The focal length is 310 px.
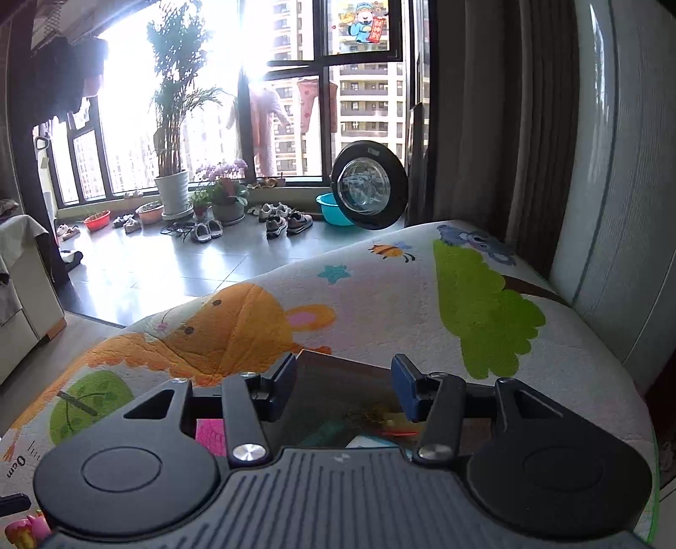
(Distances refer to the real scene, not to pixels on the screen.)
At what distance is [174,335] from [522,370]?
1.459 feet

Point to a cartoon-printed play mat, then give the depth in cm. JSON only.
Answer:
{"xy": [380, 295], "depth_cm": 42.0}

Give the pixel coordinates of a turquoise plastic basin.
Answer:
(332, 208)

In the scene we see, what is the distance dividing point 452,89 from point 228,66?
7.744ft

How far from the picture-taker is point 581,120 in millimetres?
357

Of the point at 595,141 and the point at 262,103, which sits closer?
the point at 595,141

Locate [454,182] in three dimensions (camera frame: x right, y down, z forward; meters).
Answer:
(0.246, -0.226, 0.637)

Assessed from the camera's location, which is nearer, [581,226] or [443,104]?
[581,226]

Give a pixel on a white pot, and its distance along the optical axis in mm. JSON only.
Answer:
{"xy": [172, 192], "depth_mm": 2264}

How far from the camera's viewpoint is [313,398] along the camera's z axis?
0.895 feet

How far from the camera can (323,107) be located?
2.128m

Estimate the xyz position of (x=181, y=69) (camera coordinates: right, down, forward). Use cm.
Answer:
(-133.1, -178.2, 189.4)

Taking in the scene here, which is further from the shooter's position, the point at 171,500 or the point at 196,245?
the point at 196,245

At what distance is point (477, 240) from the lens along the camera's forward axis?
1.732ft

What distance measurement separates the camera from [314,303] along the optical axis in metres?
0.419

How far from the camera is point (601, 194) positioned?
1.079 ft

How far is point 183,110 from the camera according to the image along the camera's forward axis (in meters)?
2.104

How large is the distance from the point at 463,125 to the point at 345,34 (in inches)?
77.95

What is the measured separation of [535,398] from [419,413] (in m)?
0.035

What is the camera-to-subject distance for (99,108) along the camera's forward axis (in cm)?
217.3
